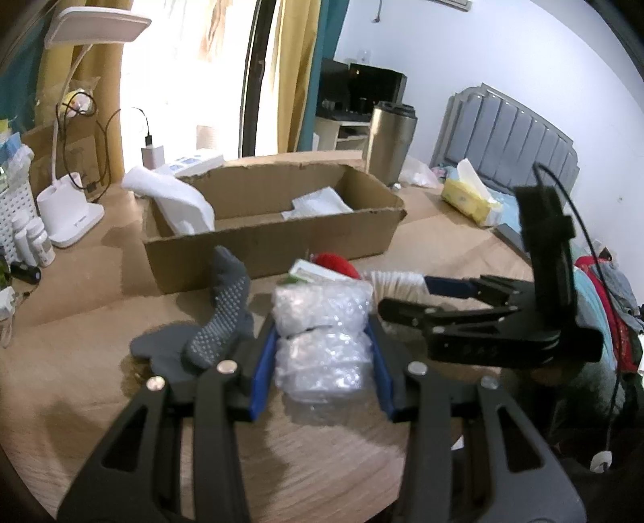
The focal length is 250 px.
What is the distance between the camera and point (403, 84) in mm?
1486

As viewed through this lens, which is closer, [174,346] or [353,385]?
[353,385]

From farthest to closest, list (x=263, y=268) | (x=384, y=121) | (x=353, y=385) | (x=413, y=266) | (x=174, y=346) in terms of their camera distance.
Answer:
(x=384, y=121)
(x=413, y=266)
(x=263, y=268)
(x=174, y=346)
(x=353, y=385)

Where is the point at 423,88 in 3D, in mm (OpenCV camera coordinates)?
(874, -1457, 1589)

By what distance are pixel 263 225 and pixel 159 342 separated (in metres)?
0.115

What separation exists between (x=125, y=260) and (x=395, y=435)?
0.313 m

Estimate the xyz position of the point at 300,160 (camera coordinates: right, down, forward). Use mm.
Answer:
(-45, -224, 524)

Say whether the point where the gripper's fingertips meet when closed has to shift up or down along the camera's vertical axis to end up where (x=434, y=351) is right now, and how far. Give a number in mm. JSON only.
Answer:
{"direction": "down", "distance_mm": 19}

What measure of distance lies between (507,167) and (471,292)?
7.462 feet

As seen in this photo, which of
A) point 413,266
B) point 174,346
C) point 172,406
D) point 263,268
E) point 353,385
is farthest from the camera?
point 413,266

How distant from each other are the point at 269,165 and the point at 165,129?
7.659 ft

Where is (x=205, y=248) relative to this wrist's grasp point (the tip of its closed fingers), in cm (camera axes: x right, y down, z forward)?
(-9.0, -4.4, 4.9)

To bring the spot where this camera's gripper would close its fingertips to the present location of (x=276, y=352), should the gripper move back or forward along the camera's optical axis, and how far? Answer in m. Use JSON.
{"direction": "back", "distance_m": 0.031}

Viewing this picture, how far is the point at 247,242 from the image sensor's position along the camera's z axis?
0.635ft

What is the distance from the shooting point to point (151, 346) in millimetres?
119

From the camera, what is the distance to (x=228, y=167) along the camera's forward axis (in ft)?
0.865

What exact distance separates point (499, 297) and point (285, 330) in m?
0.183

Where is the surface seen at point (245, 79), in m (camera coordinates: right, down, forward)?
(-0.381, -0.921, 0.964)

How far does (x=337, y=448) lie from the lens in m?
0.128

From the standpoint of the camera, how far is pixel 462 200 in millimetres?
425

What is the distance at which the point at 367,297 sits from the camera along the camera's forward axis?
0.377ft

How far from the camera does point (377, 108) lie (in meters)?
0.385

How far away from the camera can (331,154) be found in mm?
595

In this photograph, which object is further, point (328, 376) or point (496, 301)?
point (496, 301)

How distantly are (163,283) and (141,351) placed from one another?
3.42 inches

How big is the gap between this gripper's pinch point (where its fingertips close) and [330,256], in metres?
0.091

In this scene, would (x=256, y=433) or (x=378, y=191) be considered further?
(x=378, y=191)
